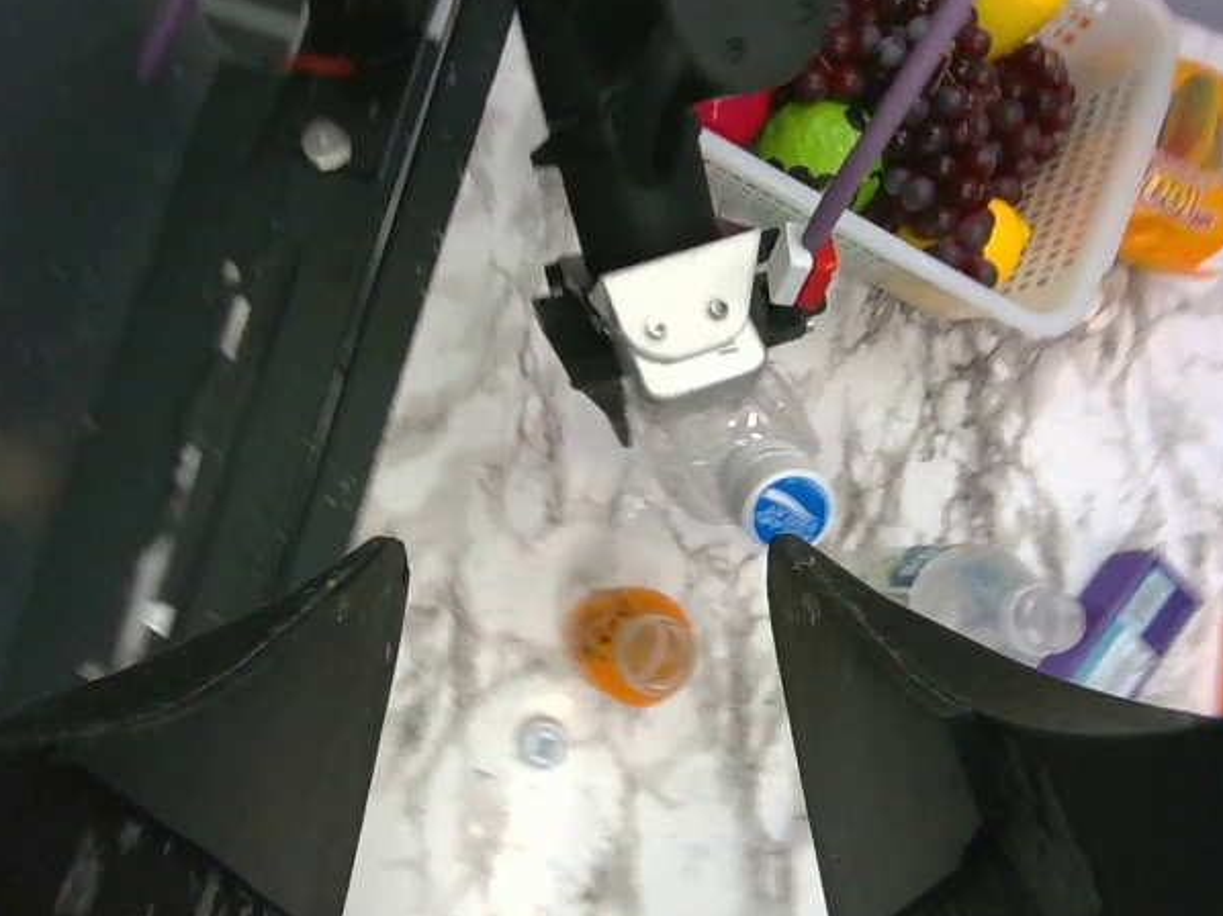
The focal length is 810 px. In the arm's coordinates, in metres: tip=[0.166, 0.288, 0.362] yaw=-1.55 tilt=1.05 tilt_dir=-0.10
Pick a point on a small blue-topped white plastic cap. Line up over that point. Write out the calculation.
Small blue-topped white plastic cap: at (778, 495)
Going straight down, the gripper lands at: (488, 575)
Offset right in the picture ≈ 0.071 m
Offset up in the picture ≈ 0.021 m
Picture right, in the arm's axes = (cos(yaw), sin(yaw)) = (cos(-1.55), sin(-1.55)) = (0.021, -1.000)
Picture up, in the arm's axes = (-sin(yaw), cos(yaw)) = (1.000, 0.021)
Move = offset right × picture right + offset up × picture up = 0.071 × (0.021, -1.000) + 0.021 × (1.000, 0.021) = (0.022, -0.071) m
Goal = tip + move = (0.166, 0.288) + (0.022, -0.071) = (0.188, 0.217) m
Distance to move = √(0.022² + (-0.071)²) = 0.074 m
Lined up already (within 0.02 m)? 0.074 ≥ 0.02, so no
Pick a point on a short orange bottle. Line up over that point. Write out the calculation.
Short orange bottle: at (632, 645)
Going straight down, the gripper lands at: (488, 575)
Offset right in the picture ≈ 0.065 m
Offset up in the picture ≈ -0.035 m
Picture right, in the arm's axes = (cos(yaw), sin(yaw)) = (cos(-1.55), sin(-1.55)) = (0.021, -1.000)
Picture up, in the arm's axes = (-sin(yaw), cos(yaw)) = (1.000, 0.021)
Move = offset right × picture right + offset up × picture up = 0.065 × (0.021, -1.000) + (-0.035) × (1.000, 0.021) = (-0.034, -0.066) m
Goal = tip + move = (0.166, 0.288) + (-0.034, -0.066) = (0.132, 0.222) m
Distance to move = √((-0.034)² + (-0.066)²) = 0.074 m
Lined up already (within 0.02 m)? 0.074 ≥ 0.02, so no
